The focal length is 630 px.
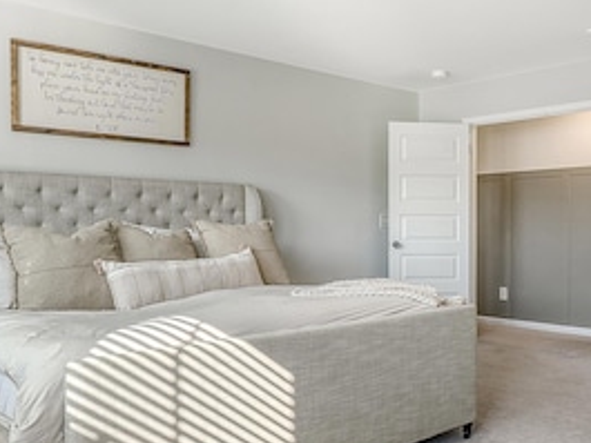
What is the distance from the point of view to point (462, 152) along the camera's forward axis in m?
5.35

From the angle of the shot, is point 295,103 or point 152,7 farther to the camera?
point 295,103

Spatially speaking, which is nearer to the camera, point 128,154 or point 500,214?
point 128,154

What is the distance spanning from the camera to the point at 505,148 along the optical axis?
6640 millimetres

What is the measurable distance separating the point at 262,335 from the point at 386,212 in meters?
3.37

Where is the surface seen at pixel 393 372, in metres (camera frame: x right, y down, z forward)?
(0.43, 0.65, 2.64)

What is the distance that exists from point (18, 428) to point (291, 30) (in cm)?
296

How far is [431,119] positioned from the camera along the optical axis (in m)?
5.73

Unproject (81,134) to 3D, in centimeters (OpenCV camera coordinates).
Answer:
(-124, -51, 398)

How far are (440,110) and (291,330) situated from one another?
3.82 m

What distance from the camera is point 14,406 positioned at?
2078mm

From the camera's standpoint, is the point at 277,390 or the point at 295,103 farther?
the point at 295,103

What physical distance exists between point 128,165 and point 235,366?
7.49ft

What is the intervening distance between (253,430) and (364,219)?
3.30 meters

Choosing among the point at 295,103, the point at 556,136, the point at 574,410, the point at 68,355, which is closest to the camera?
the point at 68,355

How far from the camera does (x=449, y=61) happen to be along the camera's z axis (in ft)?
15.5

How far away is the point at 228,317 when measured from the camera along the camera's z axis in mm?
2380

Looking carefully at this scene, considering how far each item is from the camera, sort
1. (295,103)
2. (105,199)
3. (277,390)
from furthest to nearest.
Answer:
(295,103), (105,199), (277,390)

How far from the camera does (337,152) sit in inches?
205

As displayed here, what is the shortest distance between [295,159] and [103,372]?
321 cm

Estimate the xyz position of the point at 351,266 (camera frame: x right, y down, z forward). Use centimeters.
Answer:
(50, 38, 527)

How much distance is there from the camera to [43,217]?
376 cm

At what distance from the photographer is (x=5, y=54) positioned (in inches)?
148
